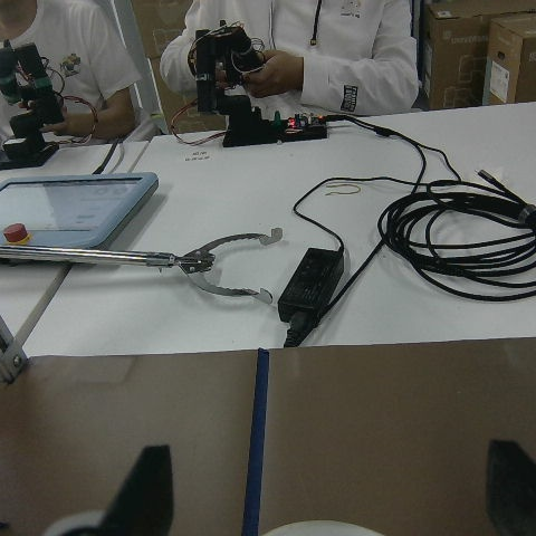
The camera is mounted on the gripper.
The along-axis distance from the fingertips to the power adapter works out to forty-one centimetres.
